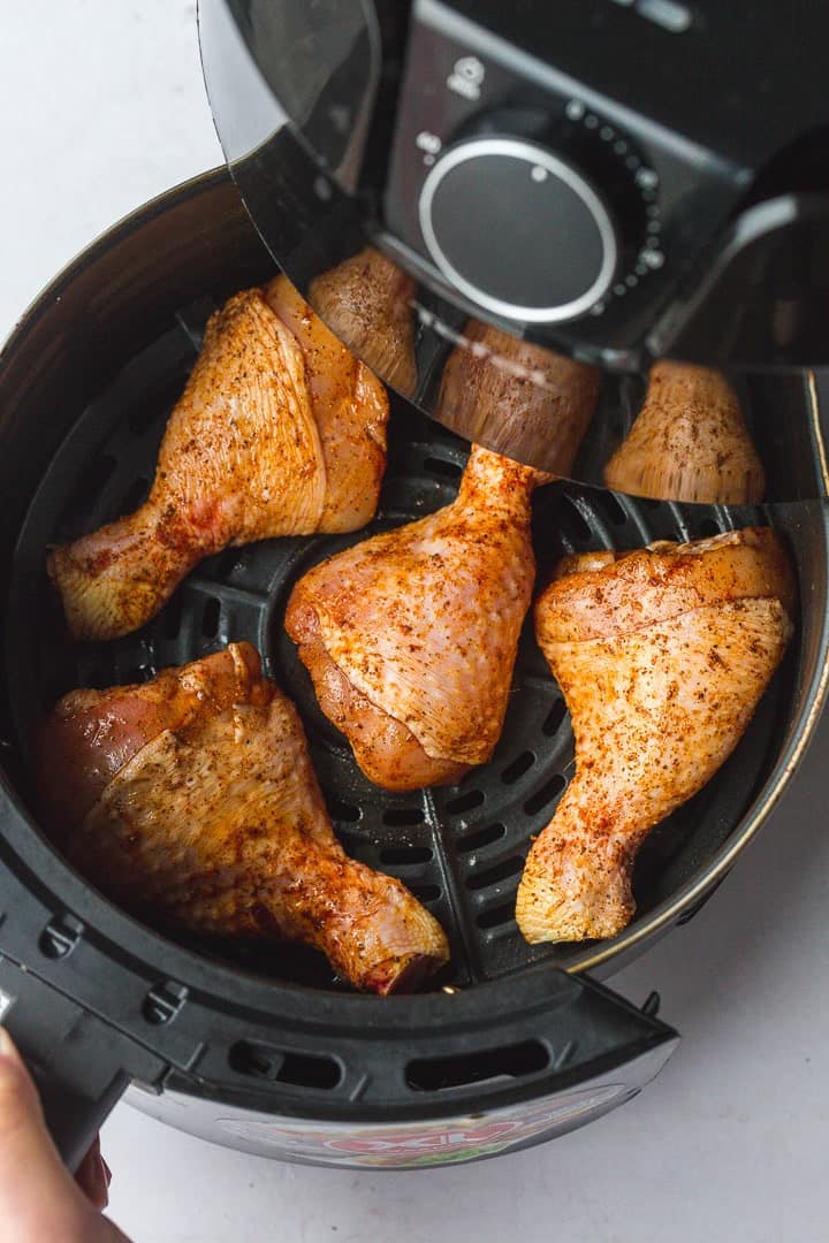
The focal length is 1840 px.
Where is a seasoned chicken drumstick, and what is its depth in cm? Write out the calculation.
Position in the image: (646, 706)
Endpoints: (549, 937), (724, 534)
Size in the image = √((724 - 549)² + (937 - 534)²) = 439 px
Real size ≈ 13.4 cm
Depth = focal length × real size / size in the image = 1840 × 13.4 / 439 = 56.2 cm
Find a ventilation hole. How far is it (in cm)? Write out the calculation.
Position in the image: (478, 1067)
Endpoints: (407, 1077), (548, 1054)
Size in the image = √((548 - 407)² + (1077 - 1054)²) = 143 px
Real size ≈ 4.0 cm
Depth = focal length × real size / size in the image = 1840 × 4.0 / 143 = 51.5 cm
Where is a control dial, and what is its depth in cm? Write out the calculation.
Position in the image: (533, 216)
Endpoints: (421, 197), (643, 231)
Size in the image = √((643 - 421)² + (231 - 197)²) = 225 px
Real size ≈ 4.7 cm
Depth = focal length × real size / size in the image = 1840 × 4.7 / 225 = 38.4 cm
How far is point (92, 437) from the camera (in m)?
0.611
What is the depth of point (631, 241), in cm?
38.3
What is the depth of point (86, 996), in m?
0.472
